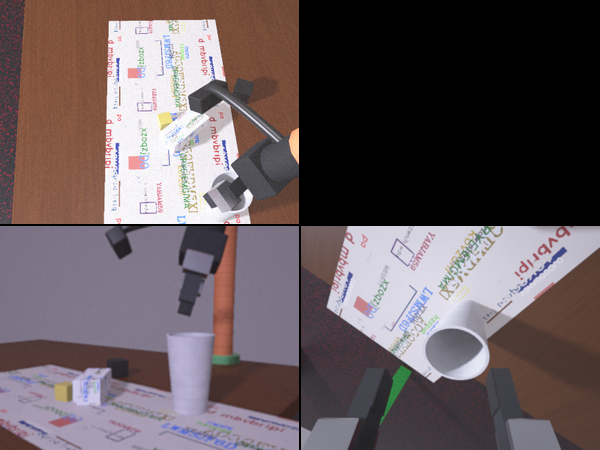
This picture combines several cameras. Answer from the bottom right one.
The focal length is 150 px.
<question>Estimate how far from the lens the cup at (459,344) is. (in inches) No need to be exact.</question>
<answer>8 in.</answer>
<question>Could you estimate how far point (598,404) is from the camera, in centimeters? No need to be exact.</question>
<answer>Looks like 28 cm.</answer>
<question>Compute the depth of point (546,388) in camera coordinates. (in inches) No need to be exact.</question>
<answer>Looks like 11 in.</answer>
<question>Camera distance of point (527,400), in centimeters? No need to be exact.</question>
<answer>Point (527,400) sits about 31 cm away.</answer>
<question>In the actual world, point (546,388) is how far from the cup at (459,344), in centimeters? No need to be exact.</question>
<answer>Roughly 20 cm.</answer>
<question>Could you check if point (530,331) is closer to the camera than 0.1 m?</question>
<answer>no</answer>
